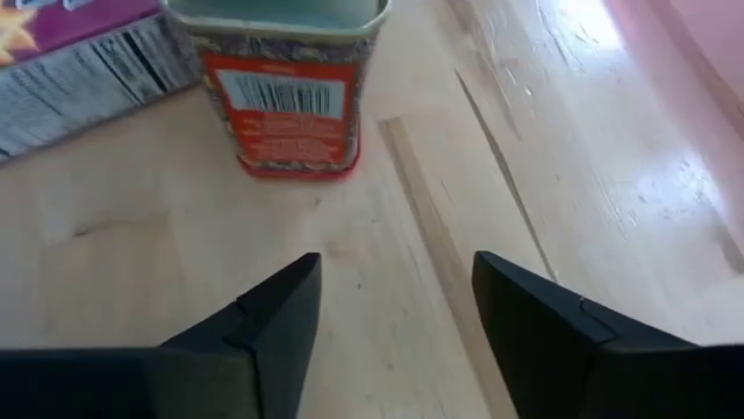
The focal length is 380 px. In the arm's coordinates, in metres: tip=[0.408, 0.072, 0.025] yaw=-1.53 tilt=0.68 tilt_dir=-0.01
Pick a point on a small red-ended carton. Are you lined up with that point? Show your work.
Small red-ended carton: pixel (285, 48)
Where the gripper would land if lowered vertically: (393, 284)
Gap right in the picture ≈ -0.030 m
Gap up in the picture ≈ 0.041 m
Picture right, in the arm's axes = (cos(yaw), sin(yaw)) = (cos(-1.53), sin(-1.53)) = (0.041, -0.999)
Picture up, in the arm's axes = (-sin(yaw), cos(yaw)) = (0.999, 0.041)
Move = gap right × picture right + gap up × picture up = -0.030 × (0.041, -0.999) + 0.041 × (0.999, 0.041) = (0.040, 0.032) m
Target = tip + move = (0.408, 0.072) + (0.040, 0.032) = (0.448, 0.104) m
Distance to move = √(0.040² + 0.032²) = 0.051 m
Lined up (within 0.02 m)? 0.051 ≥ 0.02, so no
